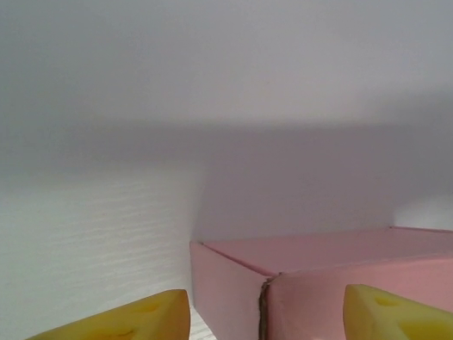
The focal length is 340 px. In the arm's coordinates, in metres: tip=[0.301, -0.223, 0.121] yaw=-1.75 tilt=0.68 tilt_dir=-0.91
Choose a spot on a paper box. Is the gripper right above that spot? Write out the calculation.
Paper box: pixel (269, 293)
Where the gripper would land: (171, 248)
Gap right in the picture ≈ 0.009 m
Gap up in the picture ≈ 0.000 m
Picture right, in the arm's axes = (cos(yaw), sin(yaw)) = (cos(-1.75), sin(-1.75)) = (-0.178, -0.984)
Picture up, in the arm's axes = (-sin(yaw), cos(yaw)) = (0.984, -0.178)
Move = gap right * picture right + gap up * picture up = 0.009 * (-0.178, -0.984) + 0.000 * (0.984, -0.178) = (-0.002, -0.009) m
Goal = tip + move = (0.301, -0.223) + (-0.002, -0.009) = (0.299, -0.232) m
Length of the move = sqrt((-0.002)^2 + (-0.009)^2) = 0.009 m
Lined up (within 0.02 m)? 0.009 < 0.02, so yes
